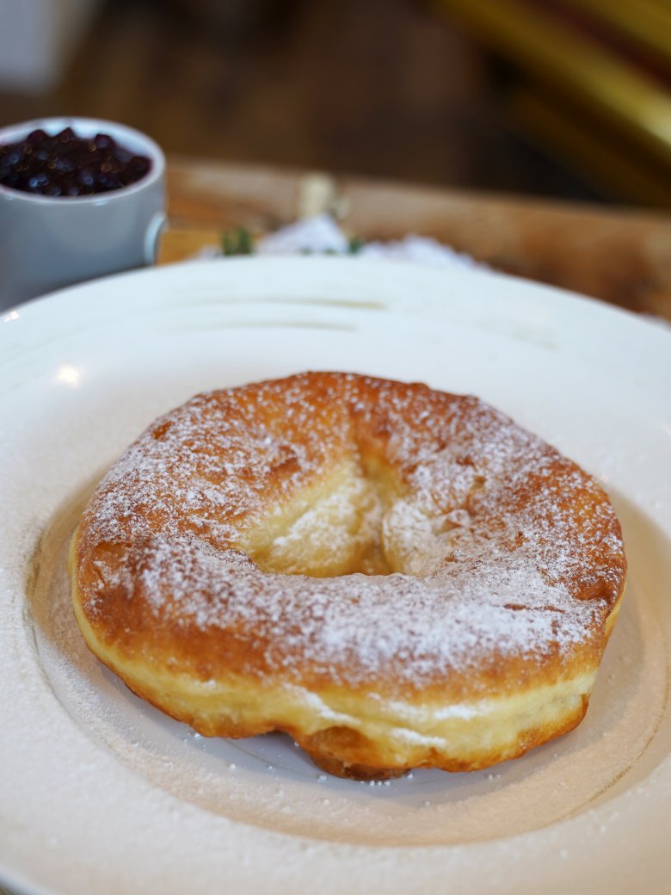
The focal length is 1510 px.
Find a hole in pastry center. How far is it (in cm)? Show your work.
Position in the image: (330, 527)
Opposite edges: (253, 559), (397, 495)
Apparent size = sqrt((397 - 253)**2 + (559 - 495)**2) = 158 px
Real size ~ 3.7 cm
Distance from the camera = focal length * real size / apparent size = 1510 * 3.7 / 158 = 35.4 cm
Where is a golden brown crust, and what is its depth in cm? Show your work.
Position in the image: (294, 588)
Opposite edges: (75, 539), (612, 606)
Apparent size = sqrt((612 - 75)**2 + (606 - 539)**2) = 541 px
Real size ~ 11.6 cm
Distance from the camera = focal length * real size / apparent size = 1510 * 11.6 / 541 = 32.4 cm
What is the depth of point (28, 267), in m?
0.431
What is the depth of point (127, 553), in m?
0.322
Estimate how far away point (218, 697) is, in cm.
30.5
